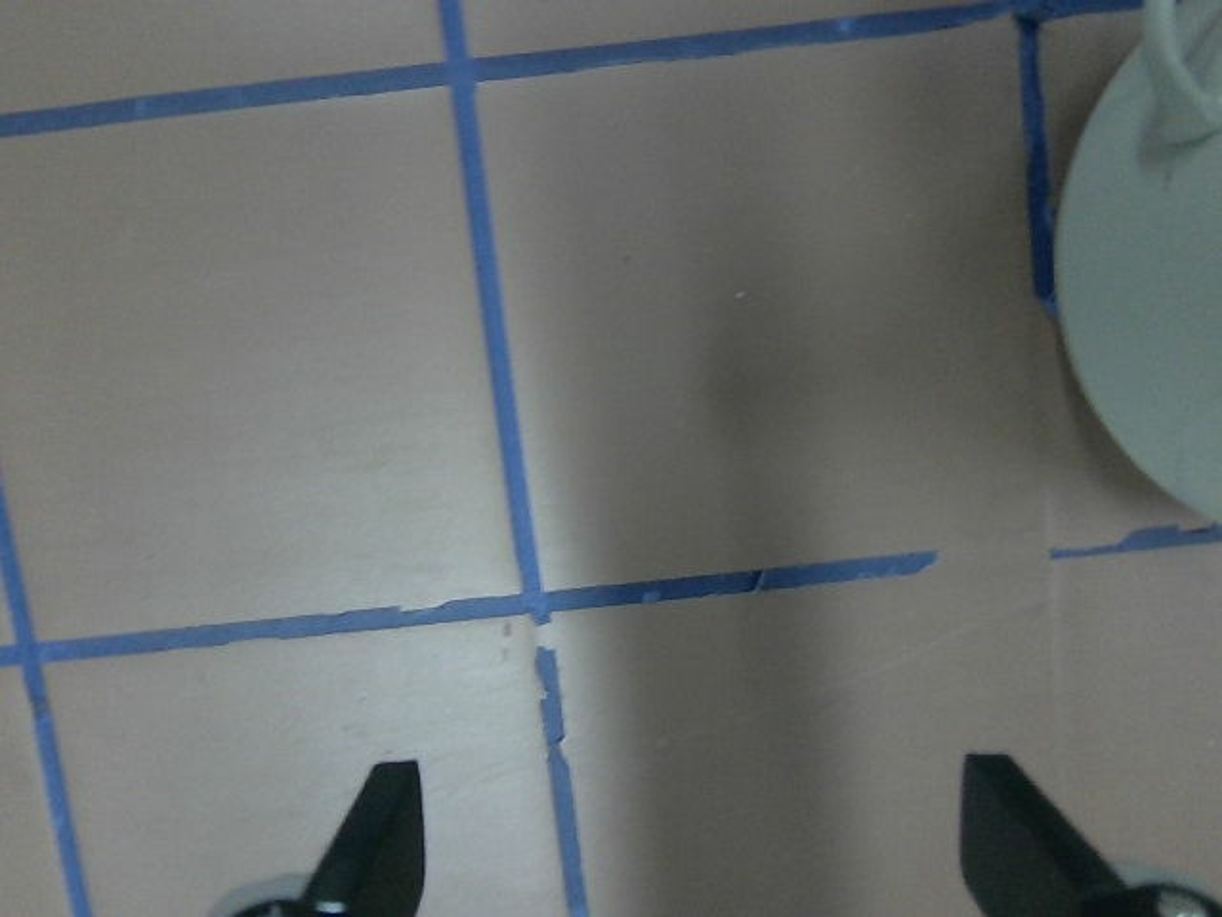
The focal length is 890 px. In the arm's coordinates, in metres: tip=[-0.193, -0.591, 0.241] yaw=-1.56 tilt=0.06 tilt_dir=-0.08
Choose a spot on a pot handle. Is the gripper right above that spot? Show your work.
Pot handle: pixel (1190, 113)
Spot straight below the gripper: (645, 558)
Offset right in the image: about 0.198 m
Offset up in the image: about 0.171 m
Image right, in the arm's axes = (cos(yaw), sin(yaw)) = (cos(-1.56), sin(-1.56)) = (0.011, -1.000)
Image up, in the arm's axes = (-sin(yaw), cos(yaw)) = (1.000, 0.011)
Move = offset right * image right + offset up * image up = 0.198 * (0.011, -1.000) + 0.171 * (1.000, 0.011) = (0.173, -0.196) m
Target = tip + move = (-0.193, -0.591) + (0.173, -0.196) = (-0.020, -0.787) m
Distance to move = sqrt(0.173^2 + (-0.196)^2) = 0.261 m
Lined up (within 0.02 m)? 0.261 >= 0.02, so no
